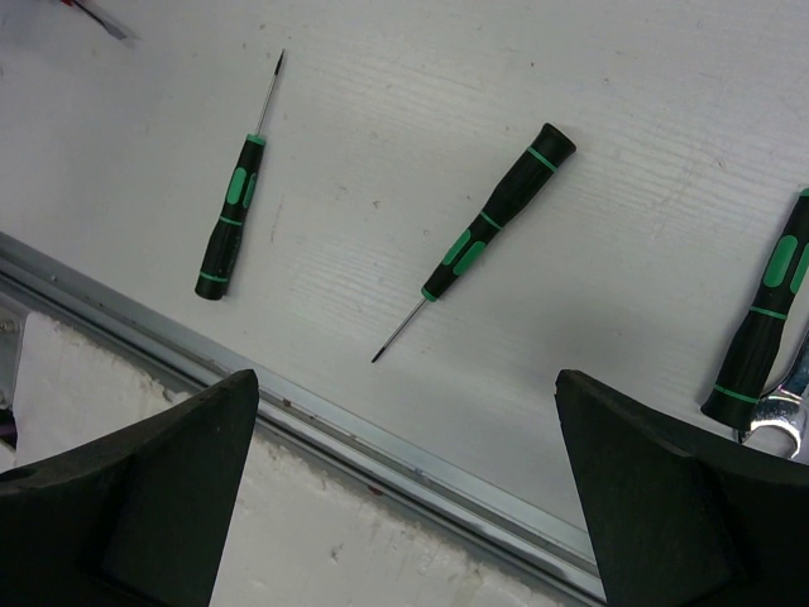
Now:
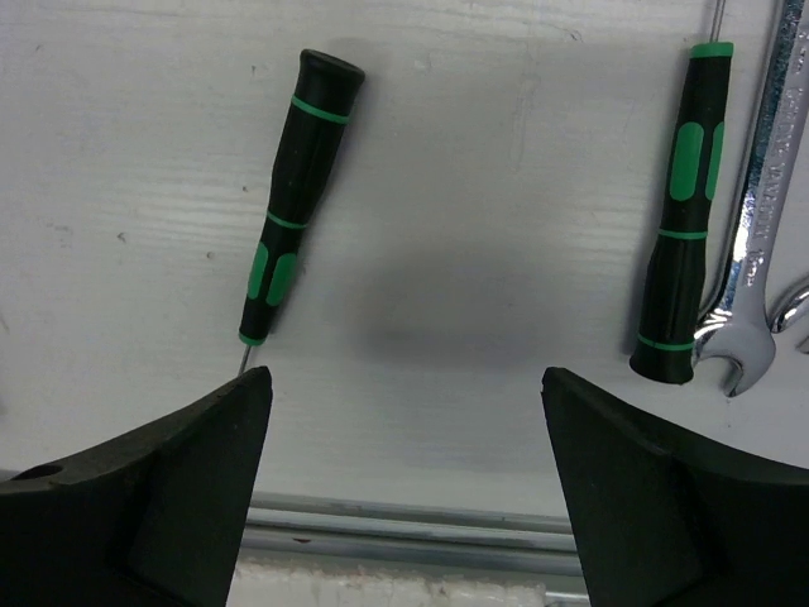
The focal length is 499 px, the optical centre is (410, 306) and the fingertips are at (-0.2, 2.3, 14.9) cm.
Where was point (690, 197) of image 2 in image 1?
[778, 286]
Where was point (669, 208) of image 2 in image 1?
[761, 291]
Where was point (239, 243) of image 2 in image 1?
[449, 230]
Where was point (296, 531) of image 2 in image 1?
[374, 481]
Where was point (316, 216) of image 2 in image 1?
[507, 227]
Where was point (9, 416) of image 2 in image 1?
[237, 302]
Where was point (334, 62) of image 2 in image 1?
[563, 134]
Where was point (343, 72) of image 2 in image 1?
[566, 141]
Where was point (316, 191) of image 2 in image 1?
[518, 207]
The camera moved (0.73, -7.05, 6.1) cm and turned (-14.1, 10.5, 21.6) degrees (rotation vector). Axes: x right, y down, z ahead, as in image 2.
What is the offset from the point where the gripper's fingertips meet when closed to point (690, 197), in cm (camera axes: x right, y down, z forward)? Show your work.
In image 1: (778, 286)
Lens distortion: small
With the camera's turn undone = (778, 286) rotated by (14.1, -10.5, -21.6) degrees = (621, 55)
Disparity in y = 55 − 197 = -142 px
Pixels from centre = 55 − 306 = -251 px
Depth = (focal length × move down − pixels from centre × move ahead) ÷ disparity = (499 × (-7.05) − (-251) × 6.1) ÷ (-142) = (-3517.95 − (-1531.1)) ÷ (-142) = -1986.85 ÷ (-142) = 14.0 cm
Right of the camera ≈ 8.0 cm
Down from the camera ≈ -3.1 cm
From the fingertips = (right, down, depth) − fingertips = (8.0, -3.1, 14.0) − (-0.2, 2.3, 14.9) = (8.2, -5.4, -0.9) cm
Between the fingers? no
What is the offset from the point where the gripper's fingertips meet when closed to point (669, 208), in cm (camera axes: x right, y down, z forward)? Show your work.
In image 1: (761, 291)
Lens distortion: small
With the camera's turn undone = (761, 291) rotated by (14.1, -10.5, -21.6) degrees = (608, 65)
Disparity in y = 65 − 208 = -143 px
Pixels from centre = 65 − 306 = -241 px
Depth = (focal length × move down − pixels from centre × move ahead) ÷ disparity = (499 × (-7.05) − (-241) × 6.1) ÷ (-143) = (-3517.95 − (-1470.1)) ÷ (-143) = -2047.85 ÷ (-143) = 14.3 cm
Right of the camera = (x − centre x) × depth ÷ focal length = (669 − 410) × 14.3 ÷ 499 = 7.4 cm
Down from the camera = (y − centre y) × depth ÷ focal length = (208 − 306) × 14.3 ÷ 499 = -2.8 cm
From the fingertips = (right, down, depth) − fingertips = (7.4, -2.8, 14.3) − (-0.2, 2.3, 14.9) = (7.6, -5.1, -0.6) cm
Between the fingers? no
